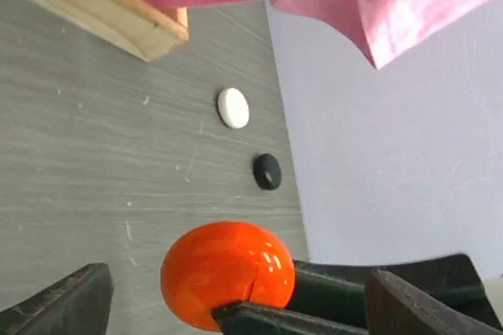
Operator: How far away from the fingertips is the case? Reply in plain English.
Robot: Distance is 23 millimetres.
